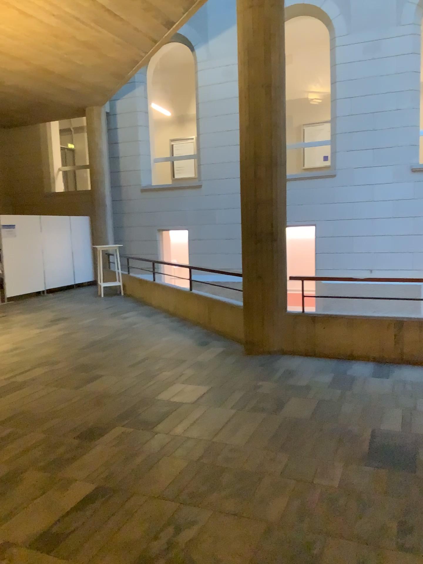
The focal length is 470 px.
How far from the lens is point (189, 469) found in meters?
2.98

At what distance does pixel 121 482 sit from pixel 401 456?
1.80m

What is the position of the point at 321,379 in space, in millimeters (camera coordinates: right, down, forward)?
(1100, 1021, 4645)

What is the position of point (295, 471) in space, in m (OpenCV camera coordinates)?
(0.53, 1.22, 2.92)

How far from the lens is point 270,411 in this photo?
3.85m

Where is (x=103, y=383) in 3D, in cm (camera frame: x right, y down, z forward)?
(-106, 107, 467)

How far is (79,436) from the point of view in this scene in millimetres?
3510

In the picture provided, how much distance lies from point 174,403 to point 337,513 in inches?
75.0

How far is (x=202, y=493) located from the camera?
2.71 metres

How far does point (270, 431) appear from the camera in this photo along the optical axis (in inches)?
137

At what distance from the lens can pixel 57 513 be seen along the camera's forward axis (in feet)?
8.43

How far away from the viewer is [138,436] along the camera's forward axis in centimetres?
348

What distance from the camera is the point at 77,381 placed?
4738 millimetres

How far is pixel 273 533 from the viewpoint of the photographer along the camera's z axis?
2355mm
